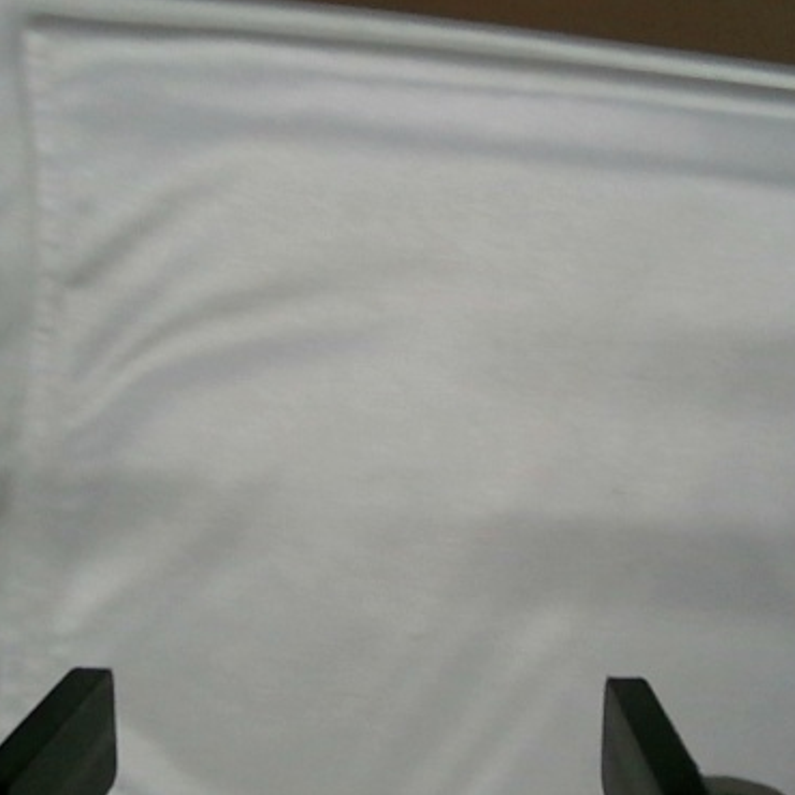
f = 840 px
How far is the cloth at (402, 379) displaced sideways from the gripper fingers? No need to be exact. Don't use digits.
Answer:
right by six millimetres
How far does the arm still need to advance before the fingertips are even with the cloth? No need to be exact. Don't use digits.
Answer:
one hundred seventy-four millimetres
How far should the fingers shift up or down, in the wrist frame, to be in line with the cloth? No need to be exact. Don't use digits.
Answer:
up by fifty-six millimetres
